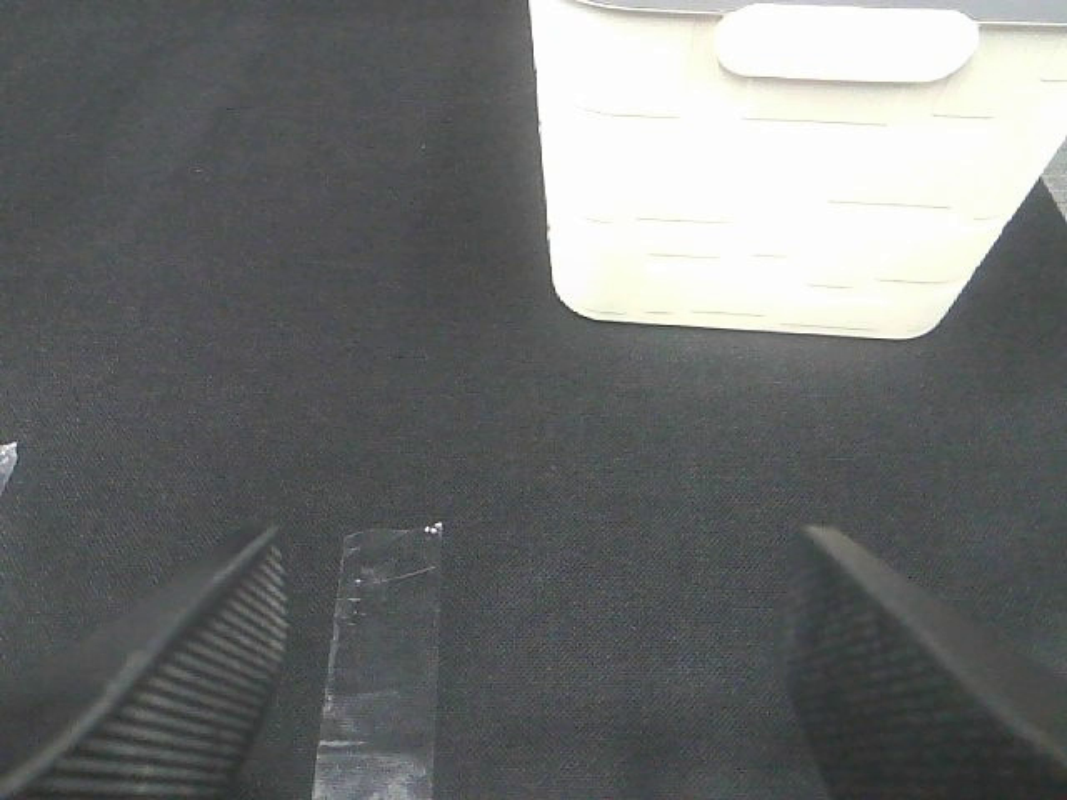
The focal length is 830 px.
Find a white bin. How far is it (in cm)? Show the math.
Pixel: (769, 182)
Edges: (542, 169), (1044, 169)
Apparent size = 1044 - 542 = 502 px
Physical size ≈ 19.9 cm
Depth = focal length * physical size / apparent size = 830 * 19.9 / 502 = 32.9 cm
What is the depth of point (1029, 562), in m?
0.360
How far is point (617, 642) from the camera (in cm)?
33.9
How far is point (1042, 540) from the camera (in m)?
0.367
